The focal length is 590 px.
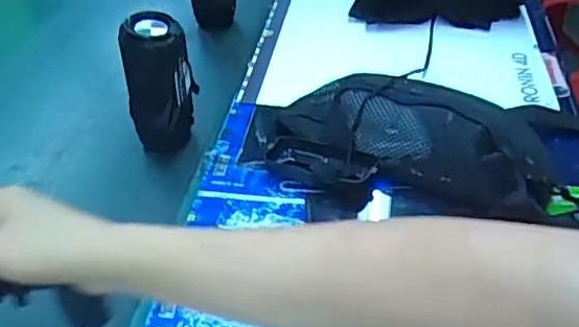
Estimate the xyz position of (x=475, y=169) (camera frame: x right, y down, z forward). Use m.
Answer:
(0.159, 0.005, 0.518)

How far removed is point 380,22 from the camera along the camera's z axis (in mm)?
826

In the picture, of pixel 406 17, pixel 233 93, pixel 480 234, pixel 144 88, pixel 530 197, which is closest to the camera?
pixel 480 234

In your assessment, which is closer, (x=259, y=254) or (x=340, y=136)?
(x=259, y=254)

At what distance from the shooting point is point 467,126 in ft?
1.77

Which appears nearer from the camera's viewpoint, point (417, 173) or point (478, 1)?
point (417, 173)

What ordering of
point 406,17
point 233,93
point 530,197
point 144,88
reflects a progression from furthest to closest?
point 406,17 → point 233,93 → point 144,88 → point 530,197

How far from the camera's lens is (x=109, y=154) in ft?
2.12

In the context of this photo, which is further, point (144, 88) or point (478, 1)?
point (478, 1)

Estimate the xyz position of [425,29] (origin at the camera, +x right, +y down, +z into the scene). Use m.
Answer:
(0.191, -0.188, 0.846)

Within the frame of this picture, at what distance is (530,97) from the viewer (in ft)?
2.27

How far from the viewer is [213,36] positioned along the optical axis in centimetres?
85.0

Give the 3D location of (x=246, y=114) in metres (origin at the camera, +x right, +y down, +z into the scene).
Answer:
(-0.050, -0.056, 0.678)

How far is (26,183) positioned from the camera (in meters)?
0.63

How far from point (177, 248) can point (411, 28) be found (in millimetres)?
609

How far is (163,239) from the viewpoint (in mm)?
347

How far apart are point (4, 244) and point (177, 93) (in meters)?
0.28

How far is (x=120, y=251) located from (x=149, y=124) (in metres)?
0.28

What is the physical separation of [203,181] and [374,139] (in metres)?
0.18

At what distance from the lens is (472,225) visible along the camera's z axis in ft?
1.10

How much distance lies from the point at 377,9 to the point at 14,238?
1.983 ft

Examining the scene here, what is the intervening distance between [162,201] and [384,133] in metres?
0.24

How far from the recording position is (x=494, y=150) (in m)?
0.53
